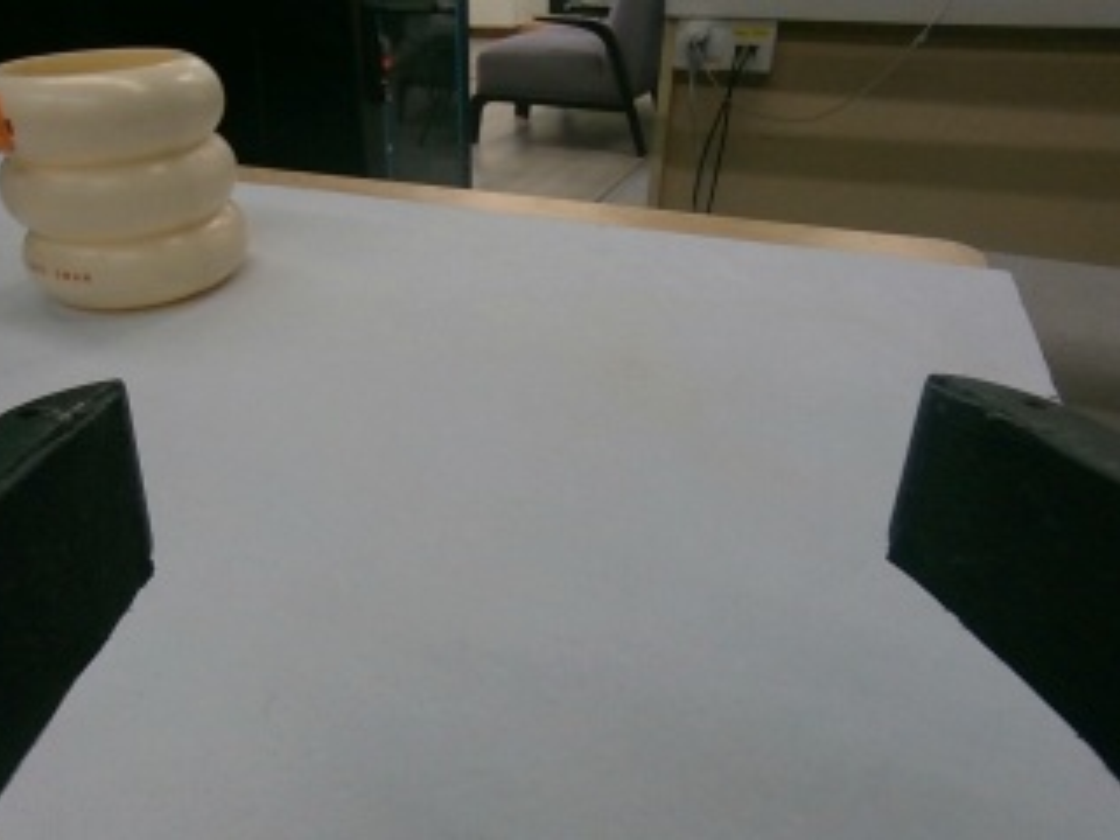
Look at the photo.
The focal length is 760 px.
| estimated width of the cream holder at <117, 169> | 9.8 centimetres |
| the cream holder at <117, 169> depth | 31.4 centimetres |
